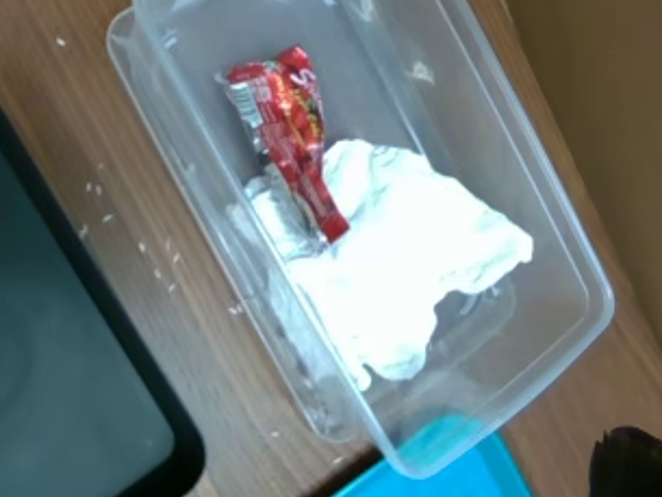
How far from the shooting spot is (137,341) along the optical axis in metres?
0.440

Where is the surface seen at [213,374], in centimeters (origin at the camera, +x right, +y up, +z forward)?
(-7.8, -8.2, 46.3)

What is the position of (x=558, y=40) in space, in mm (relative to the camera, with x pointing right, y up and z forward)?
(178, 165, 565)

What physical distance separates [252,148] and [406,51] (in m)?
0.131

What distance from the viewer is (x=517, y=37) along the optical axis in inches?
23.17

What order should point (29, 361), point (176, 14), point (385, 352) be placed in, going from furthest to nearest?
point (385, 352), point (176, 14), point (29, 361)

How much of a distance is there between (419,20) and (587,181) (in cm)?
23.3

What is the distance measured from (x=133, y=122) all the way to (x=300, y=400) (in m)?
0.217

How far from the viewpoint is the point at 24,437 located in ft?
1.343

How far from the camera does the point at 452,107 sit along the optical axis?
19.39 inches

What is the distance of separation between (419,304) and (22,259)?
0.264m

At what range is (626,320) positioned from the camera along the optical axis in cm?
61.8

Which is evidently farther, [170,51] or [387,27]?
[387,27]

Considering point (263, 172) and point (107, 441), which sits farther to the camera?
point (263, 172)

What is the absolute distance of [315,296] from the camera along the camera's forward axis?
45.8 cm

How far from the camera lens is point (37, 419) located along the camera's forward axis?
1.353ft

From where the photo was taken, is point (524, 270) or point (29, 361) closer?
point (29, 361)

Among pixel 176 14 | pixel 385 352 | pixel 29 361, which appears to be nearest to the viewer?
pixel 29 361

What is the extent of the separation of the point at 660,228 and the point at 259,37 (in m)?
0.343

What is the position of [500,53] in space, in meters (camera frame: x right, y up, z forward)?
(0.136, 0.159, 0.579)

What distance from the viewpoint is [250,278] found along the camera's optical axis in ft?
1.544

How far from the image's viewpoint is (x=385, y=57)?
20.22 inches

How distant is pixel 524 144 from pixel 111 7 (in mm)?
279
